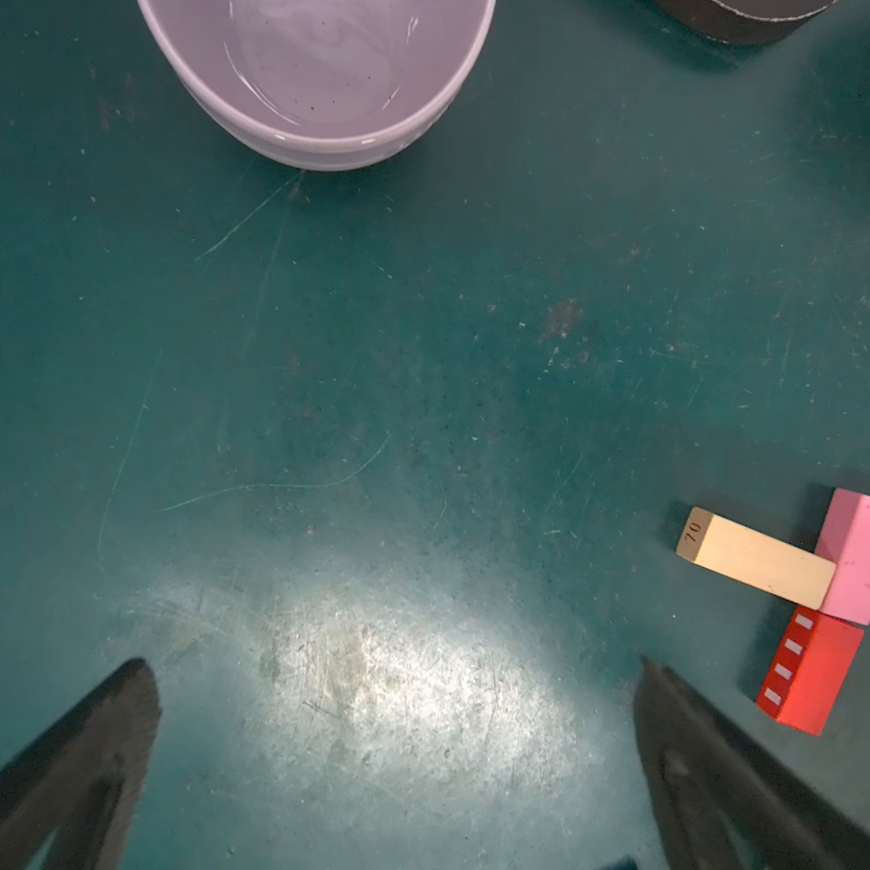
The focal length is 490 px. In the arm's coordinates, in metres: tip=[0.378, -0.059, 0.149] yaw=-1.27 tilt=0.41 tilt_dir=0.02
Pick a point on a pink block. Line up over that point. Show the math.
Pink block: pixel (862, 557)
Going straight down, the gripper lands at: (360, 514)
Gap right in the image ≈ 0.248 m
Gap up in the image ≈ -0.025 m
Image right, in the arm's axes = (cos(yaw), sin(yaw)) = (cos(-1.27), sin(-1.27)) = (0.296, -0.955)
Image up, in the arm's axes = (-sin(yaw), cos(yaw)) = (0.955, 0.296)
Move = gap right × image right + gap up × image up = 0.248 × (0.296, -0.955) + (-0.025) × (0.955, 0.296) = (0.050, -0.244) m
Target = tip + move = (0.378, -0.059) + (0.050, -0.244) = (0.428, -0.303) m
Distance to move = √(0.050² + (-0.244)²) = 0.249 m
Lined up already (within 0.02 m)? 0.249 ≥ 0.02, so no
